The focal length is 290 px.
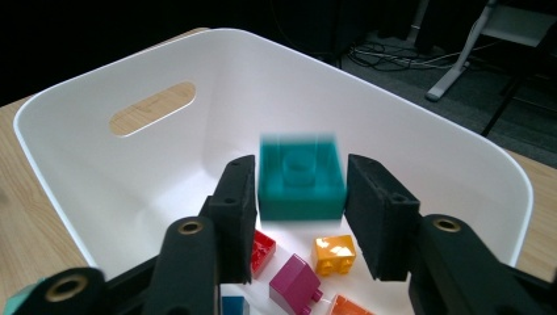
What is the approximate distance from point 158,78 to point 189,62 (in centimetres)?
3.1

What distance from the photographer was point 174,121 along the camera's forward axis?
0.27 metres

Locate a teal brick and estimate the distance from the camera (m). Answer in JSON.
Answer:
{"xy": [302, 180], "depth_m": 0.092}

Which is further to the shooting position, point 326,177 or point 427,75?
point 427,75

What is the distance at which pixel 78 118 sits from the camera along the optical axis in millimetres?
205

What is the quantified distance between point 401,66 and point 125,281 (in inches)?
78.61

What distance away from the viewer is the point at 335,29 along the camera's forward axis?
1514 mm

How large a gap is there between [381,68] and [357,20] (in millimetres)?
324

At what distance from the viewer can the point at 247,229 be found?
0.08 meters

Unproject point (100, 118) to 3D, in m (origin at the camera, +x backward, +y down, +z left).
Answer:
(-0.219, -0.030, 0.137)

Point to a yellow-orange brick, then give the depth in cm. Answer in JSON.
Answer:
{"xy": [334, 252], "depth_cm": 22.6}

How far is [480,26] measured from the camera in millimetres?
1500

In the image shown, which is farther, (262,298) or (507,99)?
(507,99)

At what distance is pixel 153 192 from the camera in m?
0.29

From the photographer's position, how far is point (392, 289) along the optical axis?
240 millimetres

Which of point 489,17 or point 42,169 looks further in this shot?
point 489,17

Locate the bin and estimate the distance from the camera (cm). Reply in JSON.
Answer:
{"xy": [151, 59], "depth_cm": 22.7}

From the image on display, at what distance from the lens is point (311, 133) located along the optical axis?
0.25m

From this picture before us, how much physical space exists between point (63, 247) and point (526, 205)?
34.9cm

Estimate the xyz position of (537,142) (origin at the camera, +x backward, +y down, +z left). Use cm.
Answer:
(-133.2, -7.1, -122.1)
